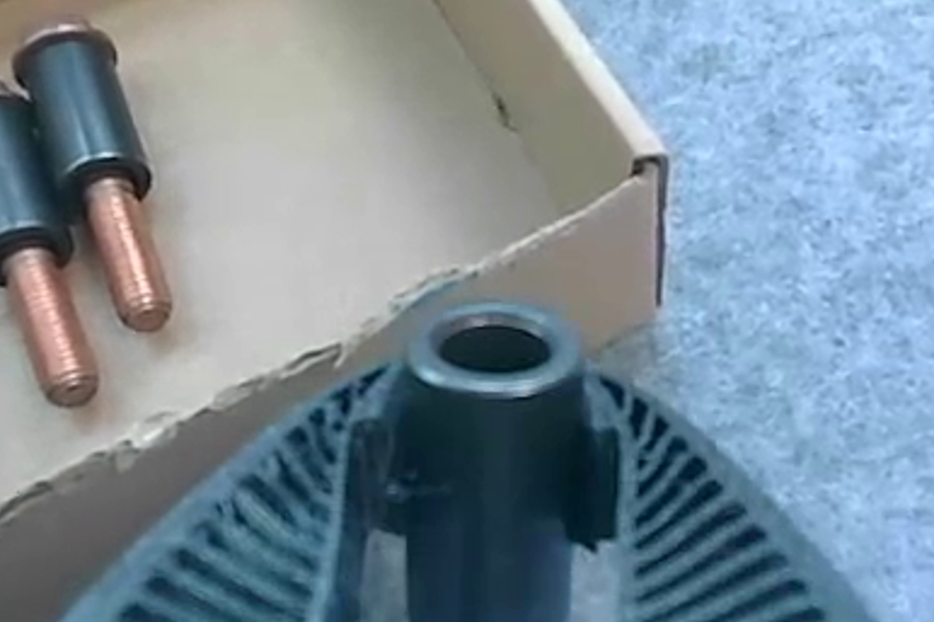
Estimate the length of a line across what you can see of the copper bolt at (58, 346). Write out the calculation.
Actual span ≈ 3.2 cm
Endpoints: (24, 248), (79, 406)
Apparent span = √((79 − 24)² + (406 − 248)²) = 167 px
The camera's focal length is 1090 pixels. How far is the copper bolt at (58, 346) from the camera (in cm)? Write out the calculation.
Depth = focal length × actual span ÷ apparent span = 1090 × 3.2 ÷ 167 = 20.9 cm
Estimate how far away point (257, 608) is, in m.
0.088
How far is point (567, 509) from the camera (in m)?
0.121
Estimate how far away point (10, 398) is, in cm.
20.3
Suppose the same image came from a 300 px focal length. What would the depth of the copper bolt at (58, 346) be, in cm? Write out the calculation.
Depth = focal length × actual span ÷ apparent span = 300 × 3.2 ÷ 167 = 5.7 cm
